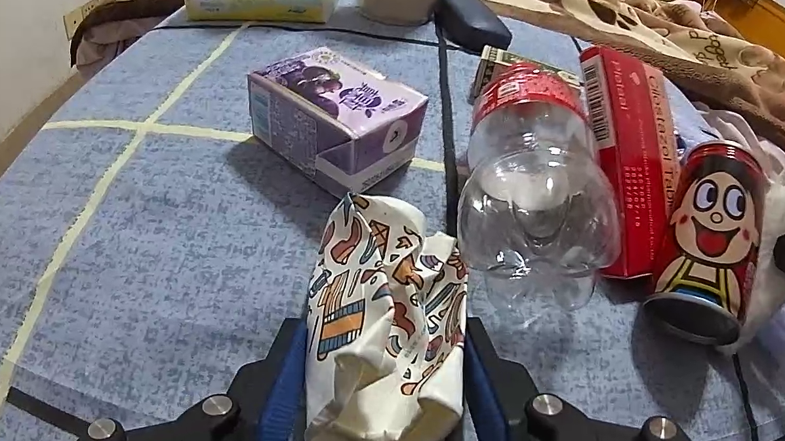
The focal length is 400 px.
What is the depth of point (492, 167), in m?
0.132
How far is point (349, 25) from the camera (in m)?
0.316
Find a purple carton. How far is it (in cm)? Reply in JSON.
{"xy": [337, 112], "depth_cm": 15.8}
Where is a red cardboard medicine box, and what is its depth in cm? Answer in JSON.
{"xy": [625, 151], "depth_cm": 16.0}
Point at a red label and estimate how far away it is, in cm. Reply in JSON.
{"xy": [530, 88], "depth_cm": 16.1}
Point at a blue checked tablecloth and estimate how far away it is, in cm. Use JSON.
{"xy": [140, 263], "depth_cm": 13.9}
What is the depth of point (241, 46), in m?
0.268
